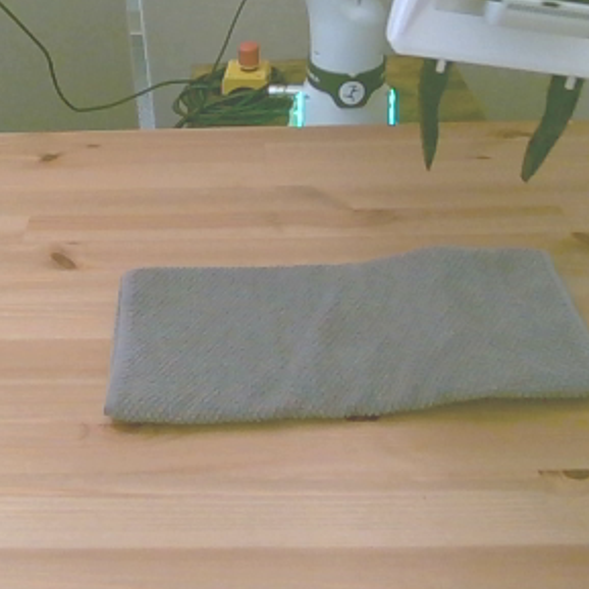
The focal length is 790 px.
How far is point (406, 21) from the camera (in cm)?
62.9
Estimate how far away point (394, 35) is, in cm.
63.6
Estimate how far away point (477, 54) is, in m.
0.64
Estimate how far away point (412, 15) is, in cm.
62.8
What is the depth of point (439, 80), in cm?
65.6
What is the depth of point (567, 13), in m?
0.62
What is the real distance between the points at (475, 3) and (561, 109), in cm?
12.0
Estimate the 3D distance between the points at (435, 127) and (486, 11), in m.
0.10
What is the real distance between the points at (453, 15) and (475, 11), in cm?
1.7
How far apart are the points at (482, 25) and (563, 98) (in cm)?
9.8
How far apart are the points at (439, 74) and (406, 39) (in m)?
0.04
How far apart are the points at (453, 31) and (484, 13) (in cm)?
2.7
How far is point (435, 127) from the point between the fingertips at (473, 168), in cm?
5.8
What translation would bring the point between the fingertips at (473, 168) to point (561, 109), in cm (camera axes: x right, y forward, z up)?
6.1, -3.9, 4.8
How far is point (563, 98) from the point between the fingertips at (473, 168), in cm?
9.3
